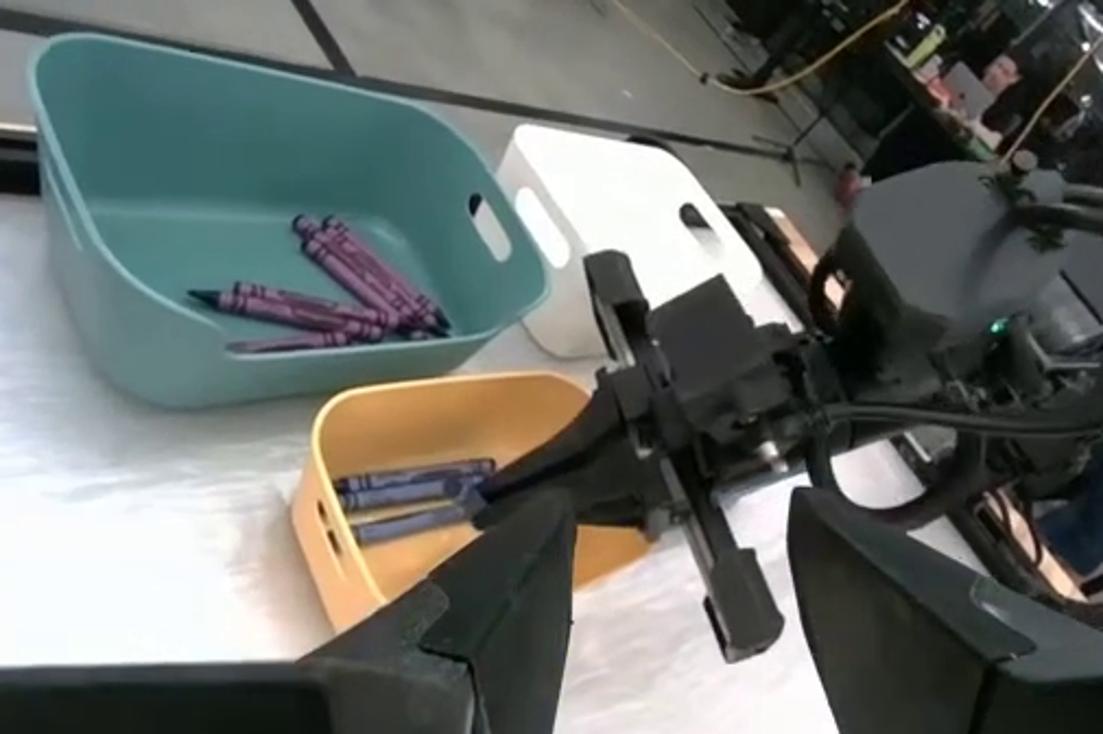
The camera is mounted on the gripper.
Question: To bring the teal bin near x=199, y=145 to the yellow bin near x=407, y=424, is the motion to the right or to the left in the image?
Answer: right

Question: The teal bin near x=199, y=145 narrower than 13 centimeters?
Answer: no

Question: Up or down in the image: which way must the teal bin near x=199, y=145 move to reach the yellow bin near x=407, y=424?
Answer: down

